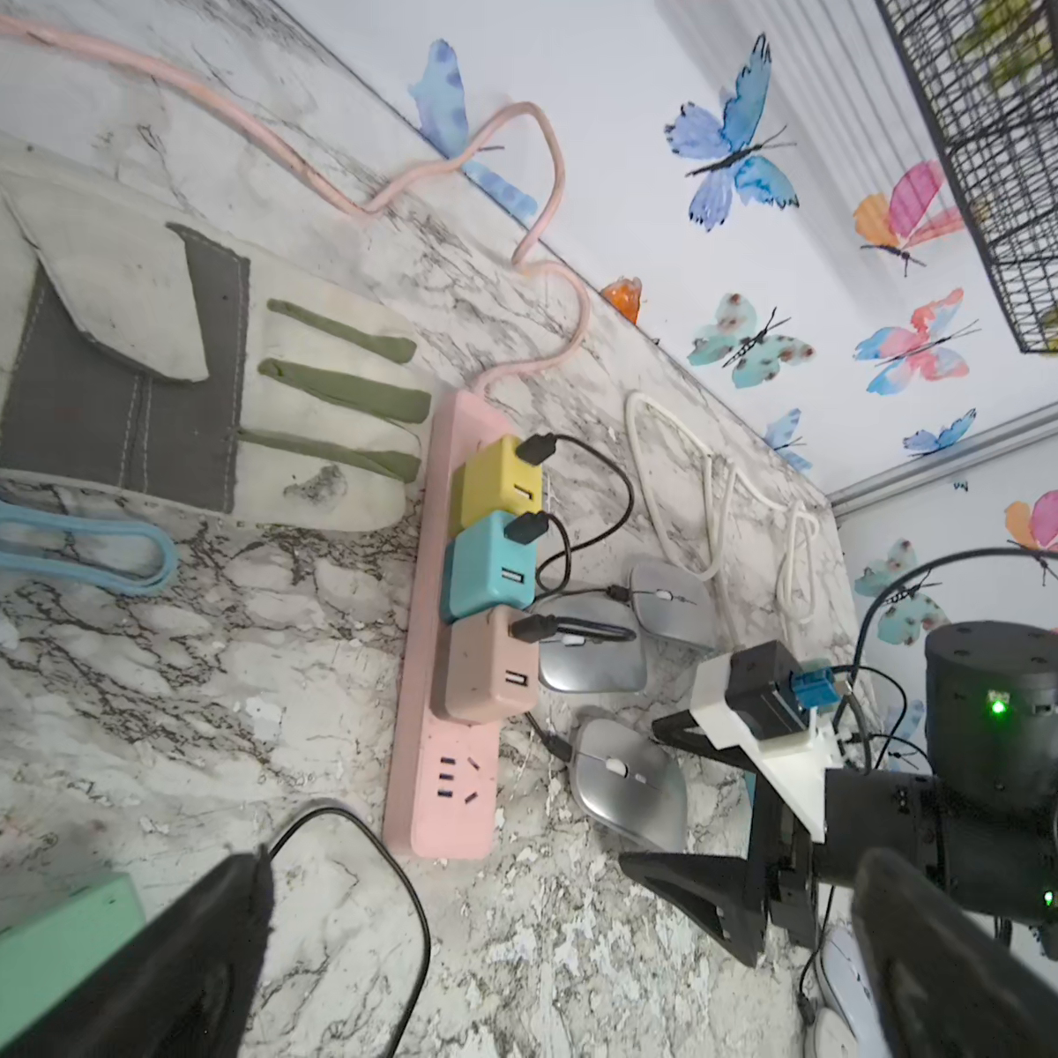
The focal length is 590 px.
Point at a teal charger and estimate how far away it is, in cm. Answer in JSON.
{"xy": [491, 567], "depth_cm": 25.7}
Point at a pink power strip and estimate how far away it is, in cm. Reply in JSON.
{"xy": [444, 765], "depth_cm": 26.3}
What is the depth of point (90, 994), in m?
0.06
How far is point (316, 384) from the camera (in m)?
0.30
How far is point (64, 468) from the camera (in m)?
0.21
